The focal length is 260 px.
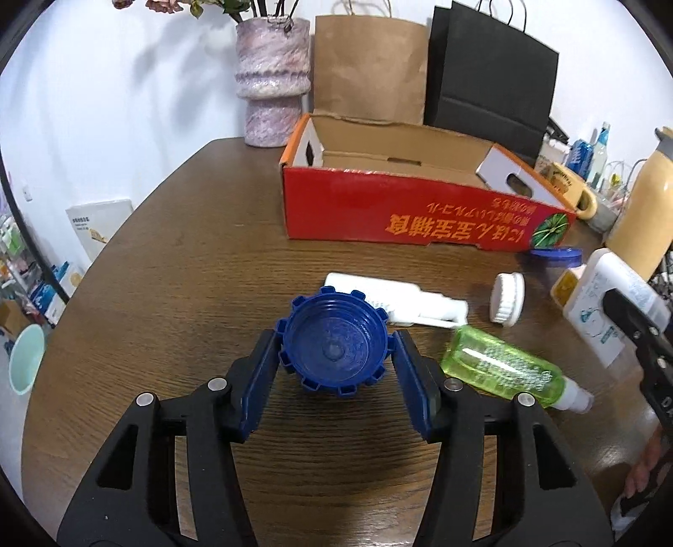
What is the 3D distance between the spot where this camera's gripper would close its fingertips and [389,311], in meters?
0.040

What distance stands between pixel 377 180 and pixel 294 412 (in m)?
0.163

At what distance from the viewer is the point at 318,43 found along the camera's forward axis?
1.090 ft

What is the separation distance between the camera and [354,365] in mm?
111

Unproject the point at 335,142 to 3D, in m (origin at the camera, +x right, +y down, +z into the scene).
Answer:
(0.001, -0.193, 0.370)

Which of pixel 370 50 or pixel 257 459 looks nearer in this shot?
pixel 257 459

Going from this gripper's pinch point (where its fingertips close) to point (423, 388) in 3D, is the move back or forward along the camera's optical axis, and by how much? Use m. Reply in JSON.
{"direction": "back", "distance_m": 0.059}

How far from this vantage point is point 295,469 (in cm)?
9.9

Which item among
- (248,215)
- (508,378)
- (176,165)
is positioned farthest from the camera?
(176,165)

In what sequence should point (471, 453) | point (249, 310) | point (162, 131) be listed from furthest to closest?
point (162, 131) → point (249, 310) → point (471, 453)

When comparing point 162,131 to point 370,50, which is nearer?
point 370,50

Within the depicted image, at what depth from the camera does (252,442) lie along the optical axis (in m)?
0.108

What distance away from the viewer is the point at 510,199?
188 millimetres

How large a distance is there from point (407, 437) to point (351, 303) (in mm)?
82

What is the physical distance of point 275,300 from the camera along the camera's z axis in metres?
0.179

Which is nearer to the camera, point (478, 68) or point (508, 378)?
point (508, 378)

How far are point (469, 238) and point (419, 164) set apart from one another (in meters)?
0.219

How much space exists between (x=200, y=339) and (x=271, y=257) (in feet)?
0.293

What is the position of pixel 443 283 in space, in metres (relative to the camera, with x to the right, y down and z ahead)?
(0.089, 0.014, 0.200)

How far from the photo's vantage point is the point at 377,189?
0.618 feet

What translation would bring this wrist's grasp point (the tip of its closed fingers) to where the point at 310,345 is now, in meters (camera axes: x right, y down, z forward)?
(-0.011, 0.002, -0.015)

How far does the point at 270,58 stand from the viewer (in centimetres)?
28.8

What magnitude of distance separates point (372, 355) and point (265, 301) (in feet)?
0.308

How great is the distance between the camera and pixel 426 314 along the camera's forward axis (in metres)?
0.153

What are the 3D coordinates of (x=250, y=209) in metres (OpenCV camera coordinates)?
(-0.089, -0.061, 0.261)

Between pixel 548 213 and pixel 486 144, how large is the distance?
0.226m

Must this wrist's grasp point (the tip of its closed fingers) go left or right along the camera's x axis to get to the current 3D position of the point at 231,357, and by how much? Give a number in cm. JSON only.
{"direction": "left", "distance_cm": 6.3}
